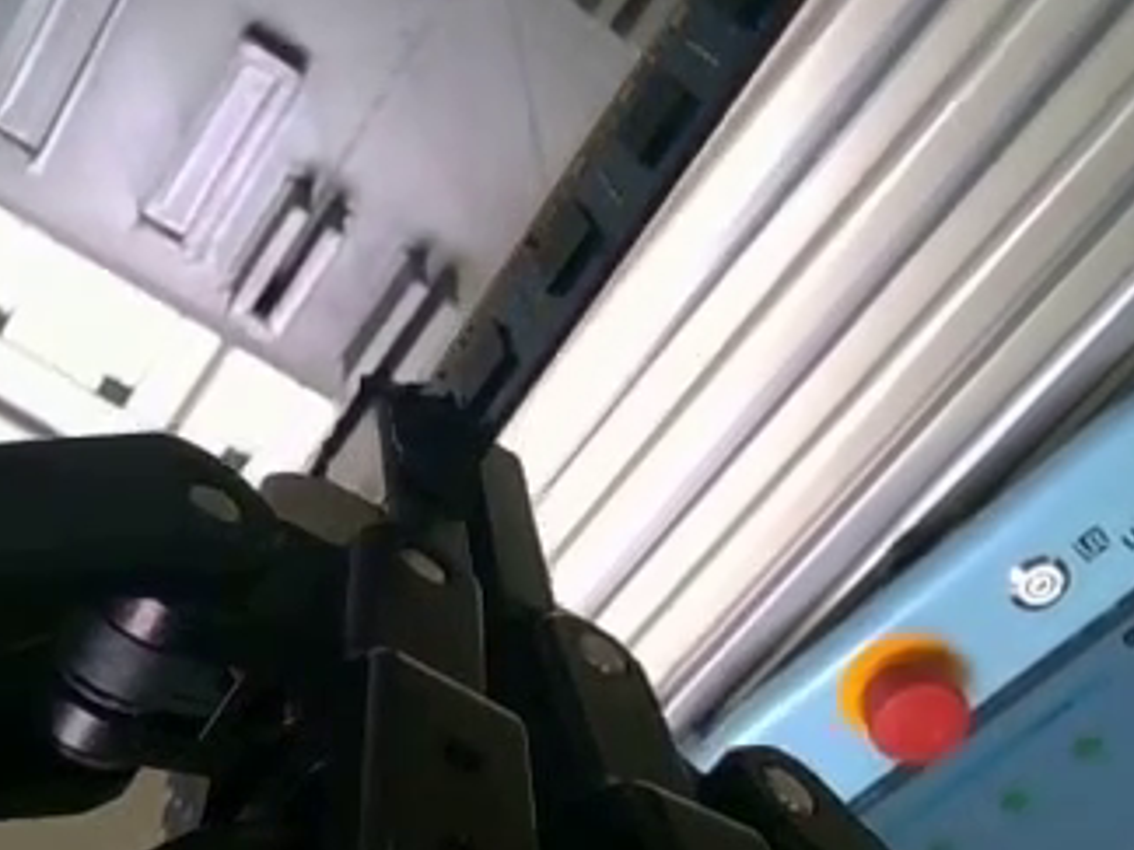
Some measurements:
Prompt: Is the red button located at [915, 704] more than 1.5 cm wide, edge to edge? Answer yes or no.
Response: Yes

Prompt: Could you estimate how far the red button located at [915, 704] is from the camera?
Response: ~0.389 m

